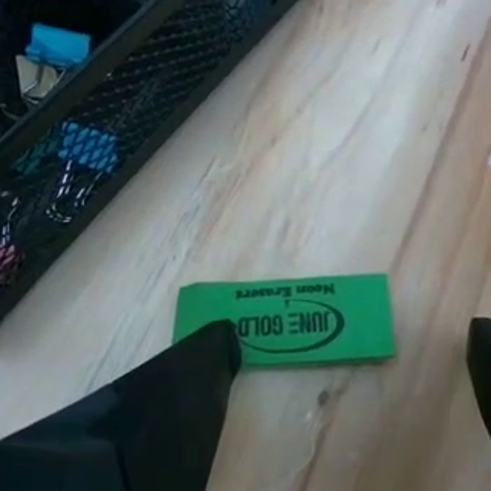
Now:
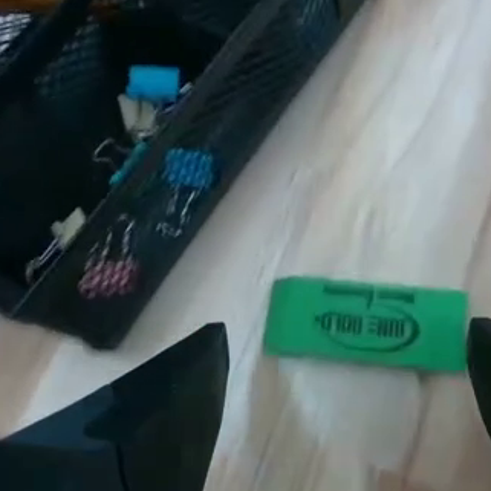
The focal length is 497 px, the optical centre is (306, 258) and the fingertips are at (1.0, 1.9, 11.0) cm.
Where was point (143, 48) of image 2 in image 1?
[52, 6]
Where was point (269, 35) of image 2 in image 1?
[193, 10]
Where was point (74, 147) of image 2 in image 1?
out of view
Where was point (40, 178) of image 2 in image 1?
out of view
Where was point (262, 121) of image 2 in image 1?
[176, 107]
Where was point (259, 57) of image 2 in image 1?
[179, 33]
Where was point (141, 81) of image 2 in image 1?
[44, 40]
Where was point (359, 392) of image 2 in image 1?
[261, 404]
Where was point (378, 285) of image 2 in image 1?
[295, 280]
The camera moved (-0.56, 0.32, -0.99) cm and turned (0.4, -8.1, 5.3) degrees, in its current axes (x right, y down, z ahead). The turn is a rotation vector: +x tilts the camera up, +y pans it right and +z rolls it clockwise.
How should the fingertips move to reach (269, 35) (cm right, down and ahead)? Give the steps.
Match in image 1: (193, 10)
Lens distortion: small
Without the rotation = (193, 10) rotated by (-0.4, 8.1, -5.3) degrees = (244, 28)
Parallax in x = 244 - 269 = -25 px
Pixels from centre = 244 - 306 = -62 px
Depth = (focal length * move right - pixels from centre * move ahead) / parallax = (497 * (-0.56) - (-62) * (-0.99)) / (-25) = (-278.32 - 61.38) / (-25) = -339.7 / (-25) = 13.6 cm
Right of the camera = (x - centre x) * depth / focal length = (269 - 306) * 13.6 / 497 = -1.0 cm
Down from the camera = (y - centre y) * depth / focal length = (35 - 258) * 13.6 / 497 = -6.1 cm
From the fingertips = (right, down, depth) - fingertips = (-1.0, -6.1, 13.6) - (1.0, 1.9, 11.0) = (-2.0, -8.0, 2.6) cm
Between the fingers? no
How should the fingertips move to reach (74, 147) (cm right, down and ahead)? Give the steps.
Match in image 1: out of view, so can't triangulate
Estimated depth ≈ 14.9 cm
Right of the camera = (x - centre x) * depth / focal length = (74 - 306) * 14.9 / 497 = -7.0 cm
Down from the camera = (y - centre y) * depth / focal length = (147 - 258) * 14.9 / 497 = -3.3 cm
From the fingertips = (right, down, depth) - fingertips = (-7.0, -3.3, 14.9) - (1.0, 1.9, 11.0) = (-8.0, -5.2, 3.9) cm
Between the fingers? no
